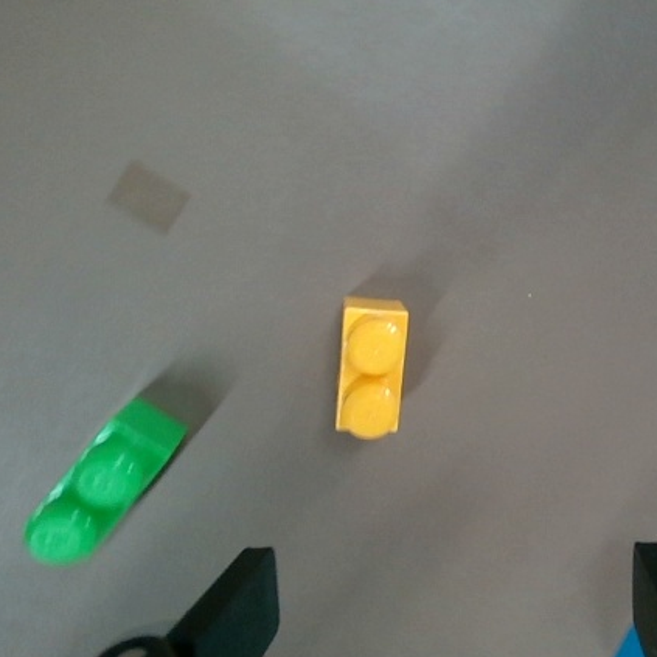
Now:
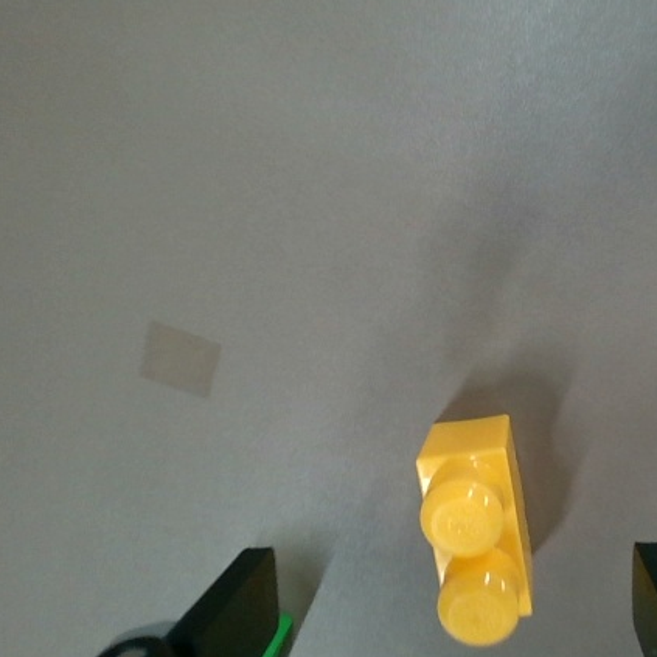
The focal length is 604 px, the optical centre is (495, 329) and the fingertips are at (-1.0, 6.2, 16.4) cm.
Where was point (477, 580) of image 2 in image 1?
[376, 390]
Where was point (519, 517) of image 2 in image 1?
[402, 366]
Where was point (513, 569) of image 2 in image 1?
[397, 390]
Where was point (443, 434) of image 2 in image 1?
[360, 301]
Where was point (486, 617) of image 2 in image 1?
[376, 414]
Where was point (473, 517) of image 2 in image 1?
[385, 346]
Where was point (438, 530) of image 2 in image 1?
[359, 350]
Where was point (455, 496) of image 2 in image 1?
[376, 329]
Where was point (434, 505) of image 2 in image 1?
[358, 334]
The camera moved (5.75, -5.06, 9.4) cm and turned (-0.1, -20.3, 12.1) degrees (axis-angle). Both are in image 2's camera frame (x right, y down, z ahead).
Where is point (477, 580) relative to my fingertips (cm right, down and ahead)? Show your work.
In image 1: (376, 390)
Lens distortion: small
Without the rotation = (376, 390) rotated by (0.1, 20.3, -12.1) degrees = (606, 390)
Disparity in y = 390 − 580 = -190 px
Pixels from centre = 390 − 329 = 61 px
Depth = (focal length × move down − pixels from centre × move ahead) / disparity = (604 × (-5.06) − 61 × 9.4) / (-190) = (-3056.24 − 573.4) / (-190) = -3629.64 / (-190) = 19.1 cm
Right of the camera = (x − centre x) × depth / focal length = (477 − 495) × 19.1 / 604 = -0.6 cm
Down from the camera = (y − centre y) × depth / focal length = (580 − 329) × 19.1 / 604 = 7.9 cm
From the fingertips = (right, down, depth) − fingertips = (-0.6, 7.9, 19.1) − (-1.0, 6.2, 16.4) = (0.4, 1.7, 2.7) cm
Between the fingers? no
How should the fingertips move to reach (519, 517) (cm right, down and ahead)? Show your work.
In image 1: (402, 366)
Lens distortion: small
Without the rotation = (402, 366) rotated by (0.1, 20.3, -12.1) degrees = (627, 361)
Disparity in y = 361 − 517 = -156 px
Pixels from centre = 361 − 329 = 32 px
Depth = (focal length × move down − pixels from centre × move ahead) / disparity = (604 × (-5.06) − 32 × 9.4) / (-156) = (-3056.24 − 300.8) / (-156) = -3357.04 / (-156) = 21.5 cm
Right of the camera = (x − centre x) × depth / focal length = (519 − 495) × 21.5 / 604 = 0.9 cm
Down from the camera = (y − centre y) × depth / focal length = (517 − 329) × 21.5 / 604 = 6.7 cm
From the fingertips = (right, down, depth) − fingertips = (0.9, 6.7, 21.5) − (-1.0, 6.2, 16.4) = (1.9, 0.5, 5.1) cm
Between the fingers? no
